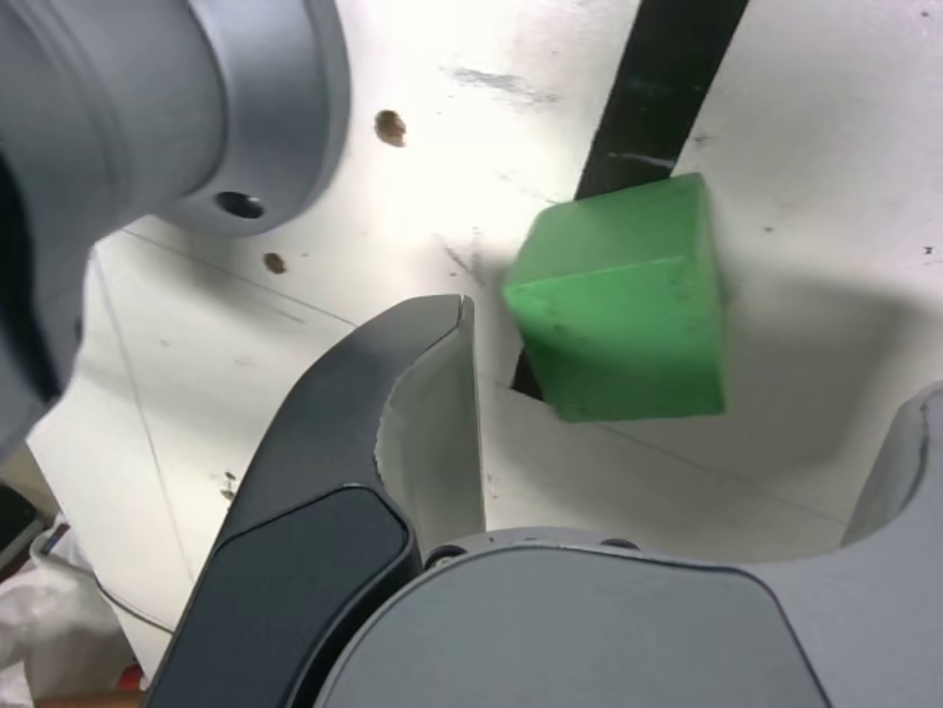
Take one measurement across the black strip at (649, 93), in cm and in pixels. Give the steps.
Physical size ≈ 2.0 cm
Edges: (614, 78), (697, 114)
Size in pixels = √((697 - 614)² + (114 - 78)²) = 90 px
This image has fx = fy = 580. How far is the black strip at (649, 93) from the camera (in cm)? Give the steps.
Distance from the camera = focal length × physical size / size in pixels = 580 × 2.0 / 90 = 12.9 cm
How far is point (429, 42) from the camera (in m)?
0.136
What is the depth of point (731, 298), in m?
0.149
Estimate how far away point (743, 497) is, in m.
0.190
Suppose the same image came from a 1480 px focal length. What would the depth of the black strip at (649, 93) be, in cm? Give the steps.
Distance from the camera = focal length × physical size / size in pixels = 1480 × 2.0 / 90 = 32.9 cm
